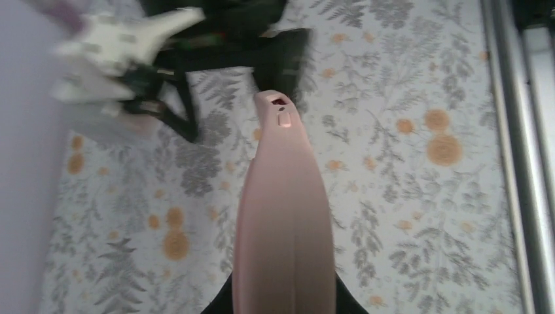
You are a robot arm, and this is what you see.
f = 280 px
depth at the spot at <387, 241> (inches)	13.9
the spot at <509, 180> camera range (inches)	13.0
point-to-point distance the spot at <432, 236>–the spot at <457, 245> (inches)	1.1
the spot at <162, 190> camera range (inches)	18.0
Distance (the spot at <427, 154>, the spot at <162, 190>) (inches)	15.5
